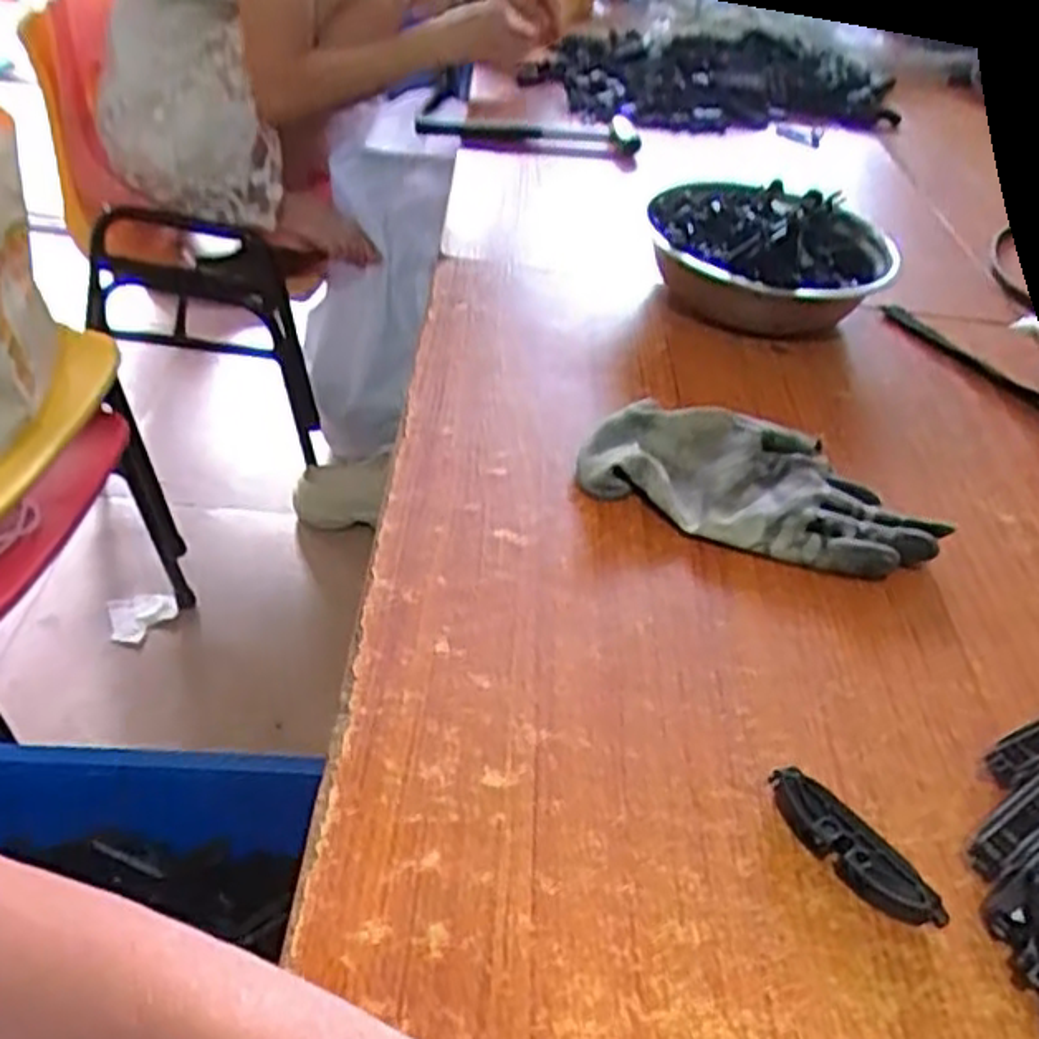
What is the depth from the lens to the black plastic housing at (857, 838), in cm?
39.6
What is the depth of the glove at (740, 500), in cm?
57.7
